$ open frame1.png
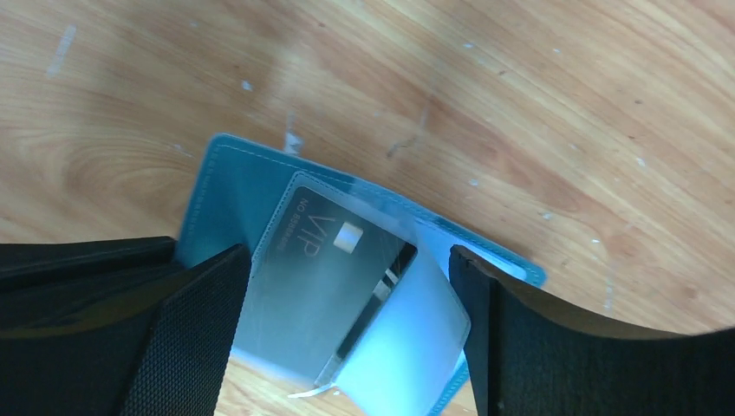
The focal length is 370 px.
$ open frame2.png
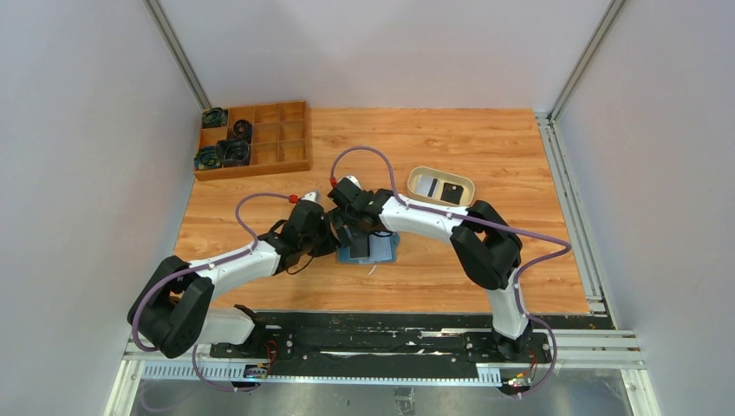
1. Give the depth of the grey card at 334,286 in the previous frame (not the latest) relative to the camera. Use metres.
0.136 m.
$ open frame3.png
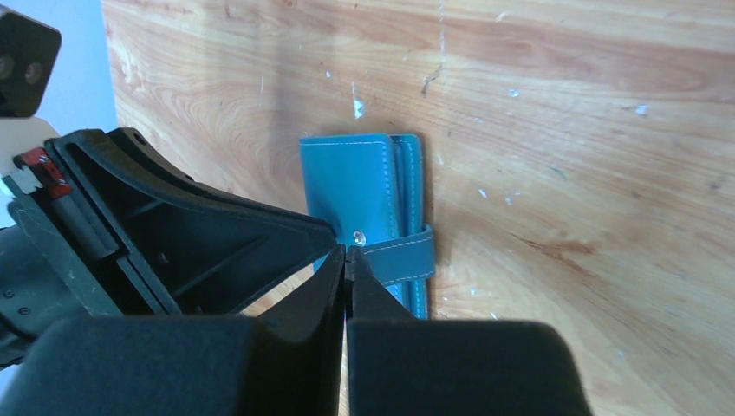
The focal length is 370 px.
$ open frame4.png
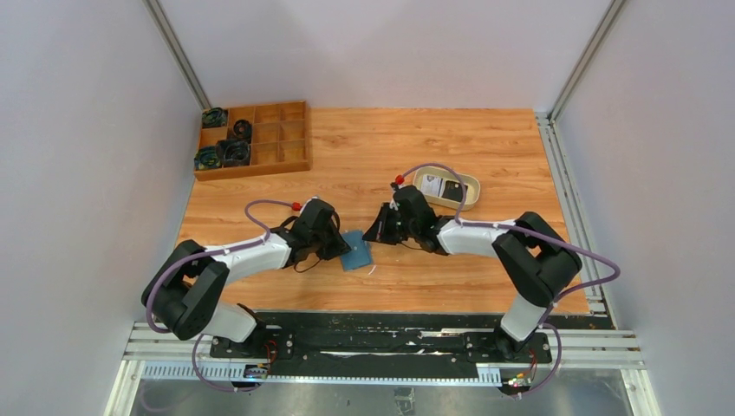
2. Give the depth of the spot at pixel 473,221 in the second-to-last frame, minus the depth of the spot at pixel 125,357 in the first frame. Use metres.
0.086 m.
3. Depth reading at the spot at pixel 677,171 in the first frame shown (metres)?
0.166 m.
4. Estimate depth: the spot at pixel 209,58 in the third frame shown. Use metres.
0.295 m.
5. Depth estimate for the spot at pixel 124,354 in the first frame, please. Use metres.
0.072 m.
